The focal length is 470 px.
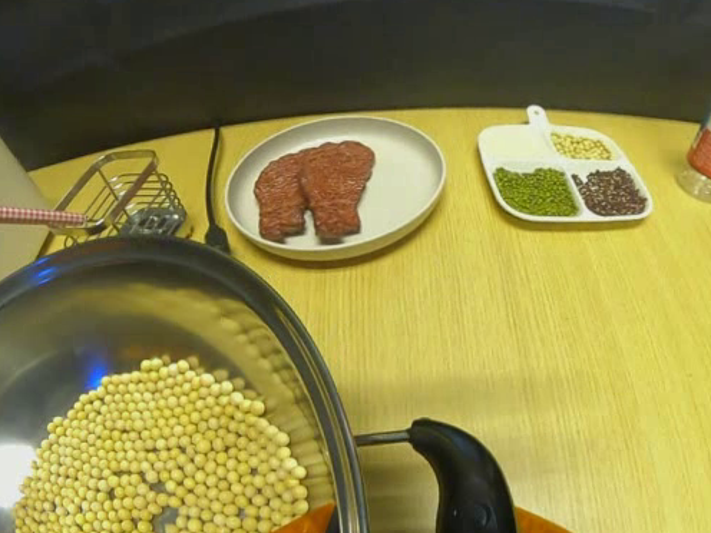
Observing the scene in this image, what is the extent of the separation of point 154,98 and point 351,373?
0.477m

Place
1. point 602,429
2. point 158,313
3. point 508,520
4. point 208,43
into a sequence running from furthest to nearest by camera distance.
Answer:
1. point 208,43
2. point 602,429
3. point 158,313
4. point 508,520

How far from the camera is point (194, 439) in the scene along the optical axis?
0.646ft

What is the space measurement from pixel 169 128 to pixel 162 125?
0.012m

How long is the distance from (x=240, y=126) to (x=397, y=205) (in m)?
0.289

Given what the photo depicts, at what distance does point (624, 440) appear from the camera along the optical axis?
256mm

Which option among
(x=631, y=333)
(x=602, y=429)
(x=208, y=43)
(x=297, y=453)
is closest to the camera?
(x=297, y=453)

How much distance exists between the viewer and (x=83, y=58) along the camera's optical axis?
1.482 feet

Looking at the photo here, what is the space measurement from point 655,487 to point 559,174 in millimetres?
345

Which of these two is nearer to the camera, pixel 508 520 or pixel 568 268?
pixel 508 520

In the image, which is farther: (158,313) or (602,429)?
(602,429)

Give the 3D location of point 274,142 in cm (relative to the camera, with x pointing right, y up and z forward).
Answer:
(-9.1, 15.7, 48.8)

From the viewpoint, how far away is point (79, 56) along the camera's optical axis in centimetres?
44.8

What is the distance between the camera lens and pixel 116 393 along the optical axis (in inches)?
8.65

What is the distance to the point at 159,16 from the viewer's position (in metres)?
0.424

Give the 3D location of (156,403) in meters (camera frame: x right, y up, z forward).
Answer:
(-0.105, -0.076, 0.213)

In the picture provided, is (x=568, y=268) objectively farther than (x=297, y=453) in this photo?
Yes

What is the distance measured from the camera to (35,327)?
0.211 meters

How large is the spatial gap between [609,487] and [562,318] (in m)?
0.153

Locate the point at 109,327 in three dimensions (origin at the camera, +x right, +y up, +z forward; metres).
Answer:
(-0.134, -0.032, 0.221)

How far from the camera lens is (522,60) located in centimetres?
48.2

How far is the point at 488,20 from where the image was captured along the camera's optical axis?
439mm

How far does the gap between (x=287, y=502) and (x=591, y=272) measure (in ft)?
1.055
